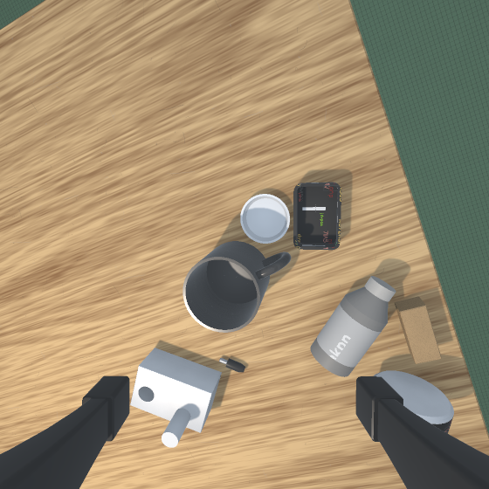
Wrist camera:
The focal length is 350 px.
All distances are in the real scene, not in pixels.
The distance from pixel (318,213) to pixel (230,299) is 15.5 cm.
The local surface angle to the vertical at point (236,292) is 90°.
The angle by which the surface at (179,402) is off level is 0°.
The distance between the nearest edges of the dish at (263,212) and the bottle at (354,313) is 9.8 cm.
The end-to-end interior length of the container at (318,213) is 6.7 cm.
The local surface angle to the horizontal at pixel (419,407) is 90°.
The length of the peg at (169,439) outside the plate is 4.2 cm.
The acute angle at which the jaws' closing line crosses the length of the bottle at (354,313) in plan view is 63°.
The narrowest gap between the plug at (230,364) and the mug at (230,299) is 7.6 cm.
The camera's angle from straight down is 17°.
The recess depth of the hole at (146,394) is 2.1 cm.
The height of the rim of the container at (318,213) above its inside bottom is 2.0 cm.
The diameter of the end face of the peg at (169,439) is 2.1 cm.
